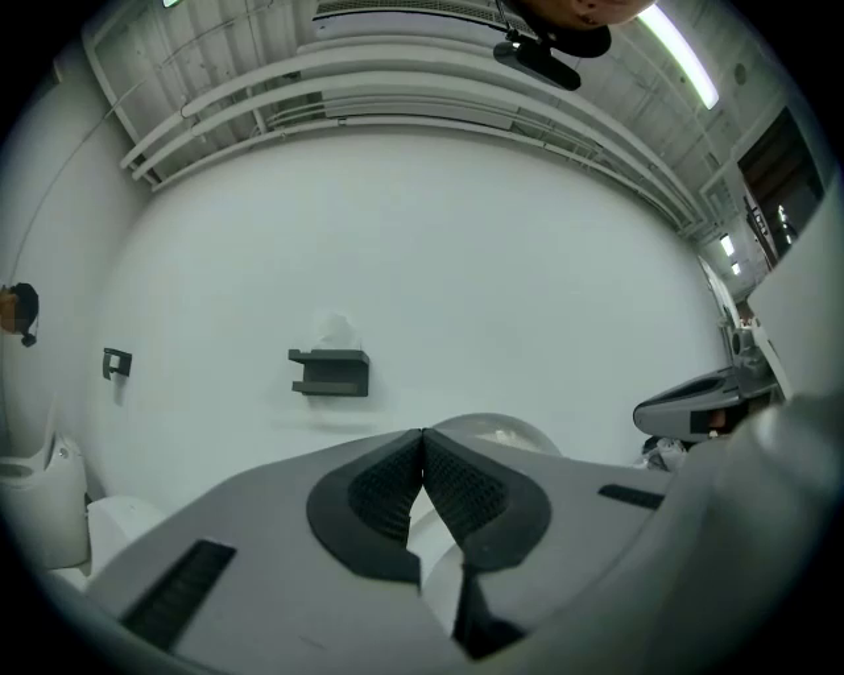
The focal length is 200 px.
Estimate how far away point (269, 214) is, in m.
0.626
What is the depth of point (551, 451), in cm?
26.4
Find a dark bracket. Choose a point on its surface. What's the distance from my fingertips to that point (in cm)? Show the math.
Where the fingertips would meet: pixel (433, 425), depth ≈ 11.0 cm
Dark bracket: pixel (327, 372), depth ≈ 45.0 cm
Ahead = object depth - fingertip depth = 45.0 - 11.0 = 34.0 cm
Right of the fingertips ≈ -23.2 cm
Down from the fingertips ≈ 4.0 cm
Total distance = √(ahead² + right² + down²) = √(34.0² + (-23.2)² + 4.0²) = 41.4 cm
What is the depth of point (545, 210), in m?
0.770
